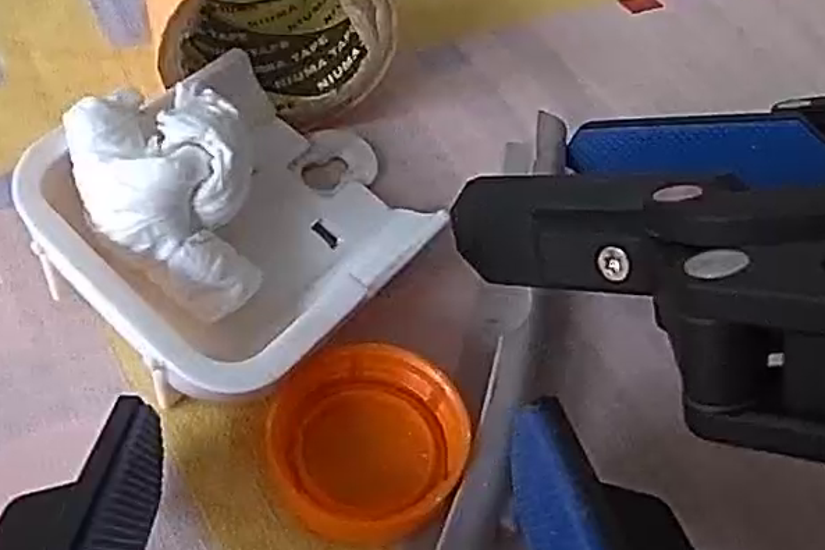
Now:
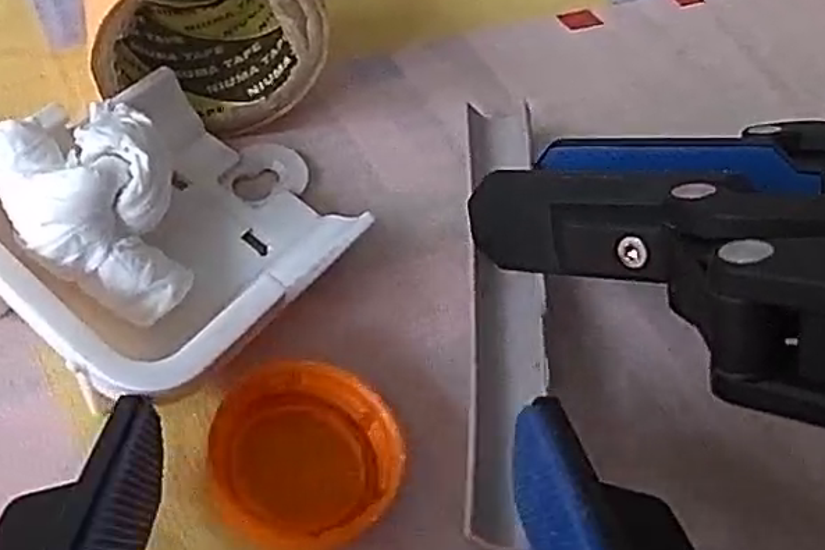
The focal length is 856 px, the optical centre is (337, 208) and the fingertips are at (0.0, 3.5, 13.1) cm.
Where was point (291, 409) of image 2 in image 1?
[360, 398]
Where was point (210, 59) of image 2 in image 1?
[277, 54]
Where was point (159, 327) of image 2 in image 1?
[225, 324]
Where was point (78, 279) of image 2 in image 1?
[148, 268]
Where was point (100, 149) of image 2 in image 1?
[183, 139]
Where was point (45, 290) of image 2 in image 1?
[123, 284]
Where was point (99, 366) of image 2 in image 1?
[178, 364]
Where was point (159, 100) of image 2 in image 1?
[232, 83]
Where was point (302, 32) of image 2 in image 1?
[371, 22]
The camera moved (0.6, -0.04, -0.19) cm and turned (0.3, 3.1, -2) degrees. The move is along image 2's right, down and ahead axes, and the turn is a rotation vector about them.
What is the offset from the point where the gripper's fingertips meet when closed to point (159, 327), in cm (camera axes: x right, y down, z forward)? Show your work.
In image 1: (225, 324)
Lens distortion: too large to triangulate
Estimated depth ~ 13.1 cm
Right of the camera = (x - centre x) * depth / focal length = (159 - 337) * 13.1 / 856 = -2.7 cm
Down from the camera = (y - centre y) * depth / focal length = (327 - 208) * 13.1 / 856 = 1.8 cm
From the fingertips = (right, down, depth) - fingertips = (-2.7, 1.8, 13.1) - (0.0, 3.5, 13.1) = (-2.7, -1.7, 0.0) cm
Between the fingers? maybe
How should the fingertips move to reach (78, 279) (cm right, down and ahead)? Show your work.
In image 1: (148, 268)
Lens distortion: too large to triangulate
Estimated depth ~ 12.9 cm
Right of the camera = (x - centre x) * depth / focal length = (78 - 337) * 12.9 / 856 = -3.9 cm
Down from the camera = (y - centre y) * depth / focal length = (279 - 208) * 12.9 / 856 = 1.1 cm
From the fingertips = (right, down, depth) - fingertips = (-3.9, 1.1, 12.9) - (0.0, 3.5, 13.1) = (-3.9, -2.4, -0.2) cm
Between the fingers? no
